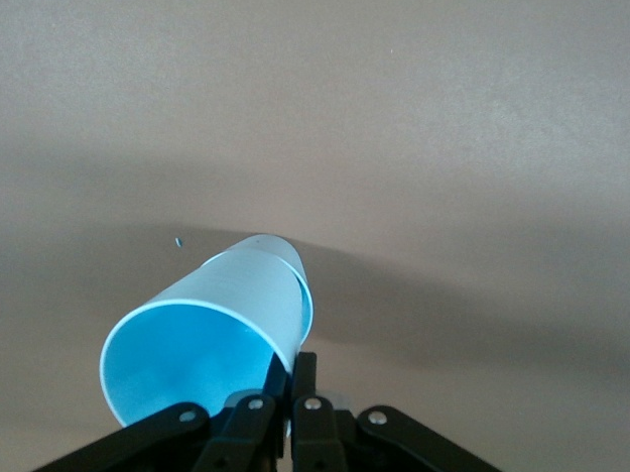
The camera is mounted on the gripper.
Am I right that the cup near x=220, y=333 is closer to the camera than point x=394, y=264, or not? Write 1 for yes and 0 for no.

1

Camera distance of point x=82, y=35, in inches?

about 10.7 inches

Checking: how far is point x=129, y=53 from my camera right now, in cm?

about 27.5 centimetres

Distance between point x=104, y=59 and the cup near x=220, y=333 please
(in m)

about 0.209 metres

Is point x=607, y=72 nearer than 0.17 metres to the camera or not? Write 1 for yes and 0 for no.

0

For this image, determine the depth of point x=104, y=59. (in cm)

about 27.6 centimetres

